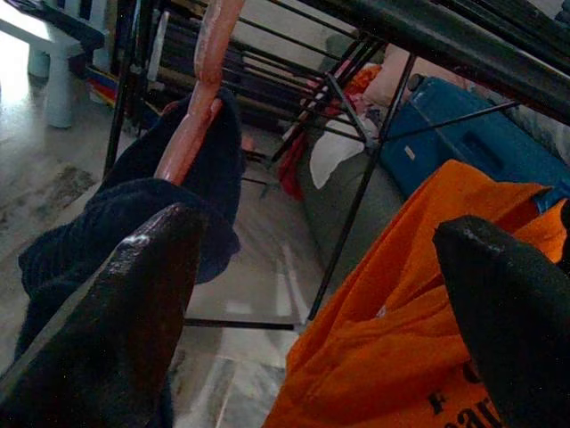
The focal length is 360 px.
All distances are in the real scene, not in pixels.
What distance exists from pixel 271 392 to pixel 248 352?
10.7cm

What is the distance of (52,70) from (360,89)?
95.9cm

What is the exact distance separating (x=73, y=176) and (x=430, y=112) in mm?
1005

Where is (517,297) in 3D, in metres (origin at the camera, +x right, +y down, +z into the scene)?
(0.047, 0.018, 0.071)

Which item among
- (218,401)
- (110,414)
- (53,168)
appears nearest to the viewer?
(110,414)

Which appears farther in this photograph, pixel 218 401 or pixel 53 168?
pixel 53 168

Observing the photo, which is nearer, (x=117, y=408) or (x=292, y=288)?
(x=117, y=408)

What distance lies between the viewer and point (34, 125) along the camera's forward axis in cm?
114.3

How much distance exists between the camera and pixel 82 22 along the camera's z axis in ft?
3.88

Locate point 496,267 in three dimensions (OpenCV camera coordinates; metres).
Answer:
(0.043, 0.012, 0.072)

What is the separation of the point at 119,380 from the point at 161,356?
0.51 inches

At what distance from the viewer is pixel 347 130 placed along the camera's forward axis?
97.0 centimetres

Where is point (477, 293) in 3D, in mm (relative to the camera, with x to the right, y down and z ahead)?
(44, 19, 81)

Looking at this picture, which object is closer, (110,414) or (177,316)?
(110,414)

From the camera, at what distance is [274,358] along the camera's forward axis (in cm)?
89.5

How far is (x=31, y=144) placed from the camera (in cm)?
108.5

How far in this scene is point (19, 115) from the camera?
1.15m

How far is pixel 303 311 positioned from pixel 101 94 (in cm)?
95.3

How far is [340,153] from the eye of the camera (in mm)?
1041

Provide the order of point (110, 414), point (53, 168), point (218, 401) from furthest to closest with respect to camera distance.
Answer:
point (53, 168)
point (218, 401)
point (110, 414)

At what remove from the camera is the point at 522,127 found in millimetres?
842

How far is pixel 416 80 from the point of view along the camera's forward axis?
94.2 cm
